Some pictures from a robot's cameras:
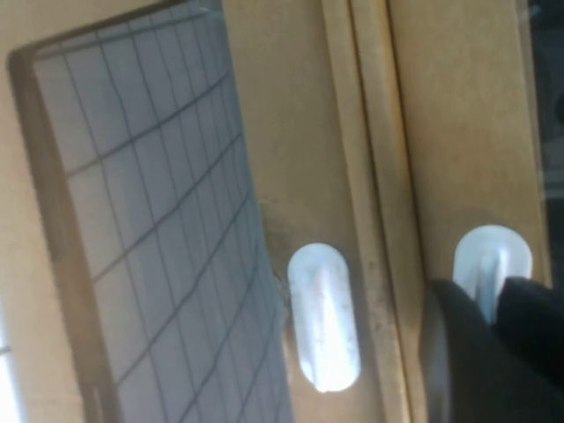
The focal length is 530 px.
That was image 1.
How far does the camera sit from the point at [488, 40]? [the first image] About 4.5 inches from the camera.
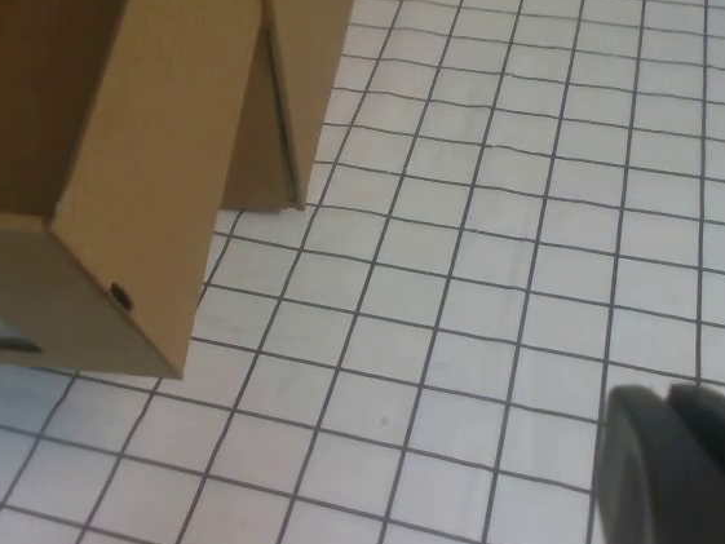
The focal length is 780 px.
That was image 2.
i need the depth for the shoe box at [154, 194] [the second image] It's roughly 10.5 inches from the lens.
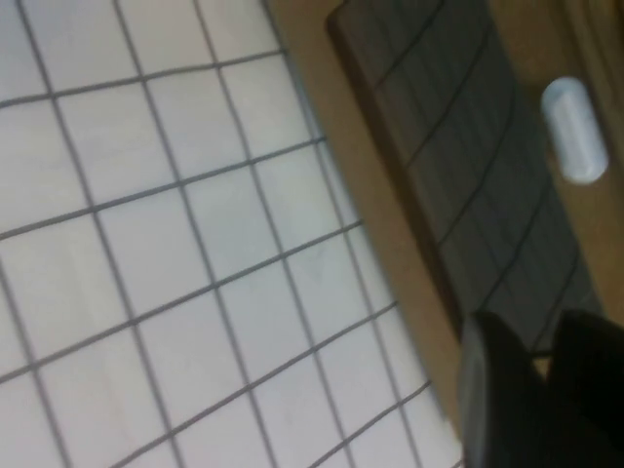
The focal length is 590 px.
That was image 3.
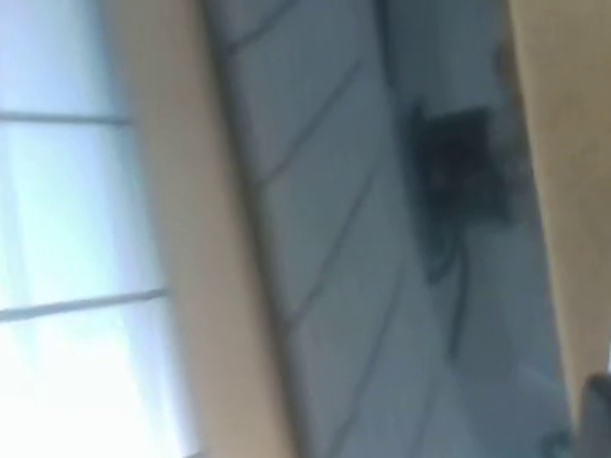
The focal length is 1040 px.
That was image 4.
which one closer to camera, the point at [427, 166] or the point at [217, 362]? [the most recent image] The point at [427, 166] is nearer.
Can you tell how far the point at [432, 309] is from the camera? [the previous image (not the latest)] Somewhere near 12.3 inches.
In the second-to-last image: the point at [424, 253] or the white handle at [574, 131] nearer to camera The white handle at [574, 131] is closest.
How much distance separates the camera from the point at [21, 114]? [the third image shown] I'd say 9.7 inches.
